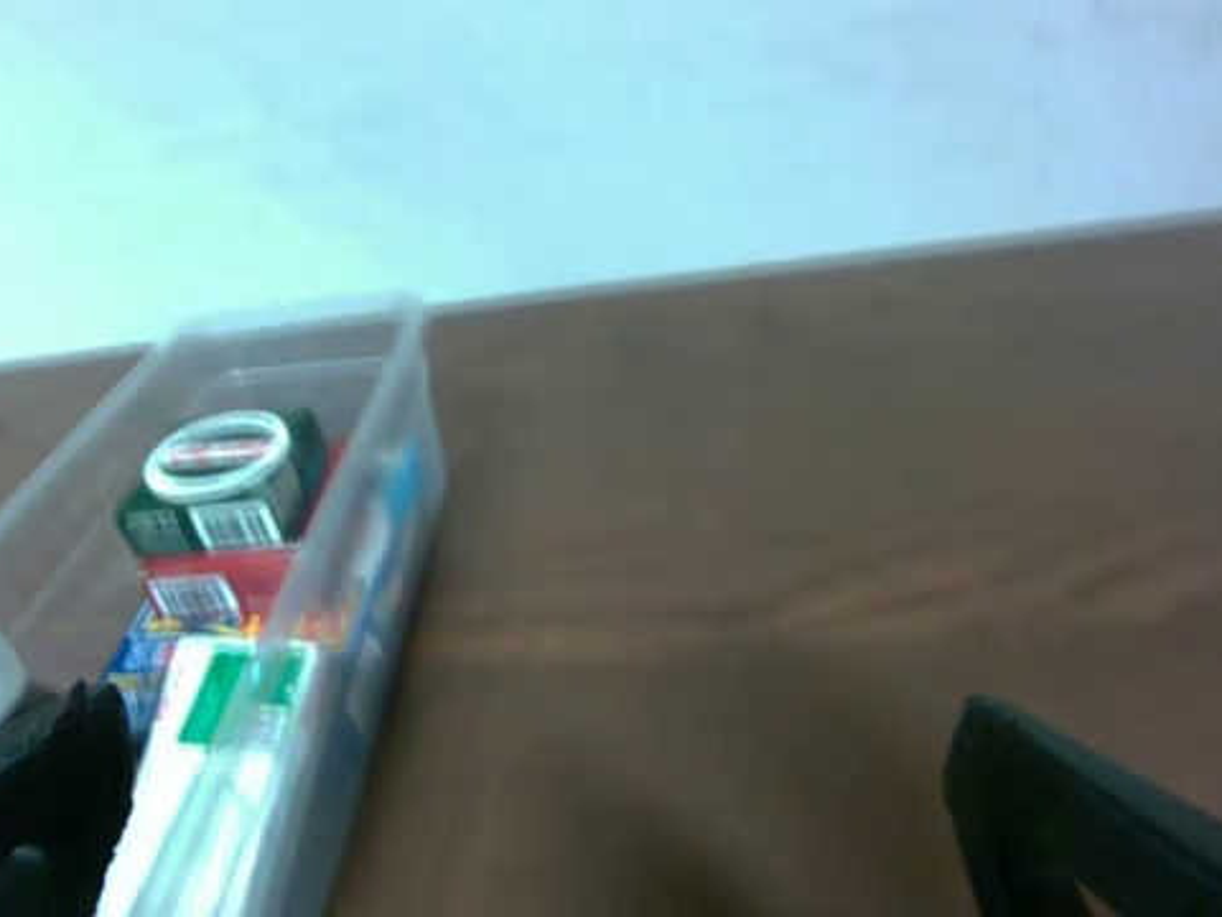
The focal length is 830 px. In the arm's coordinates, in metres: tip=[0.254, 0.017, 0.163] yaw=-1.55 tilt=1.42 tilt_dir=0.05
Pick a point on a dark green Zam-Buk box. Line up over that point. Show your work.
Dark green Zam-Buk box: pixel (225, 497)
Where the gripper would land: below the picture
Error right in the picture ≈ -0.127 m
Error up in the picture ≈ 0.176 m
Picture right, in the arm's axes = (cos(yaw), sin(yaw)) = (cos(-1.55), sin(-1.55)) = (0.021, -1.000)
Picture up, in the arm's axes = (-sin(yaw), cos(yaw)) = (1.000, 0.021)
Move = error right × picture right + error up × picture up = -0.127 × (0.021, -1.000) + 0.176 × (1.000, 0.021) = (0.173, 0.131) m
Target = tip + move = (0.254, 0.017) + (0.173, 0.131) = (0.427, 0.148) m
Length of the move = √(0.173² + 0.131²) = 0.217 m
Lined up to begin with (within 0.02 m)? 0.217 ≥ 0.02, so no
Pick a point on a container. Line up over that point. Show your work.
Container: pixel (44, 571)
Where the gripper would land: below the picture
Error right in the picture ≈ -0.205 m
Error up in the picture ≈ 0.171 m
Picture right, in the arm's axes = (cos(yaw), sin(yaw)) = (cos(-1.55), sin(-1.55)) = (0.021, -1.000)
Picture up, in the arm's axes = (-sin(yaw), cos(yaw)) = (1.000, 0.021)
Move = error right × picture right + error up × picture up = -0.205 × (0.021, -1.000) + 0.171 × (1.000, 0.021) = (0.167, 0.209) m
Target = tip + move = (0.254, 0.017) + (0.167, 0.209) = (0.421, 0.226) m
Length of the move = √(0.167² + 0.209²) = 0.268 m
Lined up to begin with (within 0.02 m)? 0.268 ≥ 0.02, so no
